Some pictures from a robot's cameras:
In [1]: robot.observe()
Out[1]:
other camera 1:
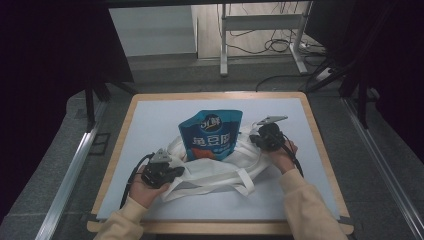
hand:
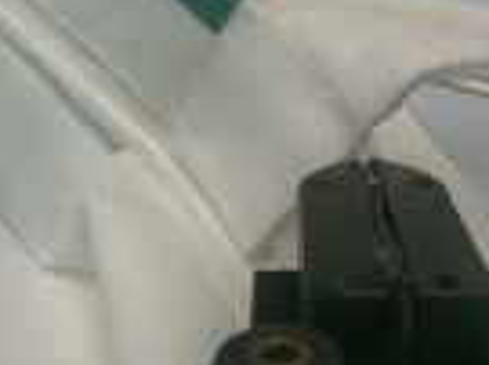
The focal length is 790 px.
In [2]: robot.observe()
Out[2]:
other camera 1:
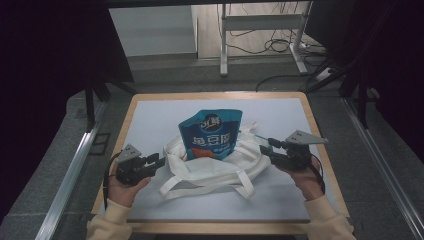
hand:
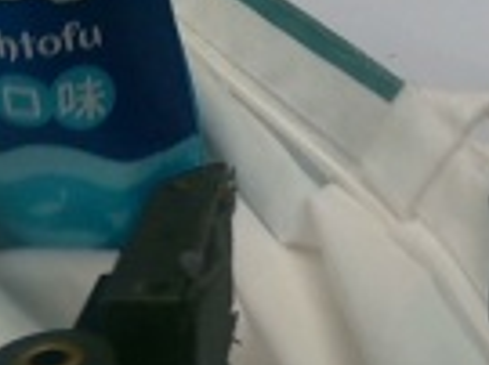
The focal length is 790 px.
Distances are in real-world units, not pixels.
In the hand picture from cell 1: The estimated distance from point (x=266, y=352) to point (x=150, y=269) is 0.057 m.
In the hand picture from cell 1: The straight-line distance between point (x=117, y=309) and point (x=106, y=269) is 0.007 m.
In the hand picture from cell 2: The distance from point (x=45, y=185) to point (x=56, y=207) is 0.007 m.
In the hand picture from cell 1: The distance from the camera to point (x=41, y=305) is 0.143 m.
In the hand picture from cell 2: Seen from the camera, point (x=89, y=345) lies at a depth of 0.072 m.
